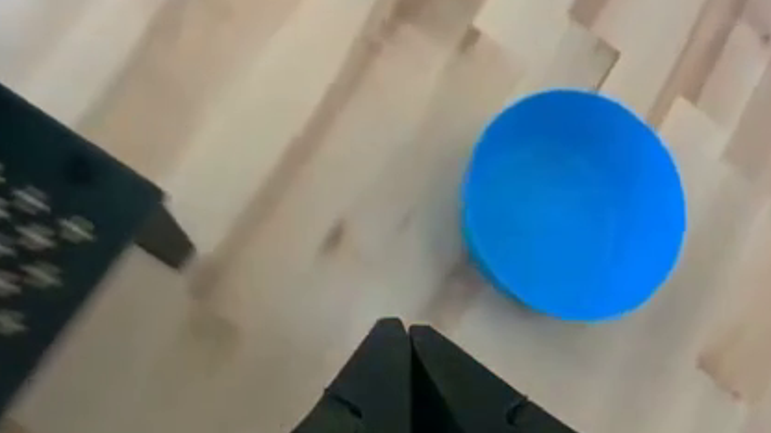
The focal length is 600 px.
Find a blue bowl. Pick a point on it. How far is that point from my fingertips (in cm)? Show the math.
Where the fingertips would meet: at (414, 349), depth ≈ 11.0 cm
Blue bowl: at (573, 210), depth ≈ 34.7 cm
Ahead = object depth − fingertip depth = 34.7 − 11.0 = 23.7 cm
Right of the fingertips ≈ 11.4 cm
Down from the fingertips ≈ -3.9 cm
Distance = √(ahead² + right² + down²) = √(23.7² + 11.4² + (-3.9)²) = 26.6 cm
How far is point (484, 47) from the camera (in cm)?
35.7
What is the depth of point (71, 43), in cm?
31.9
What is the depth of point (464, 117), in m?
0.348
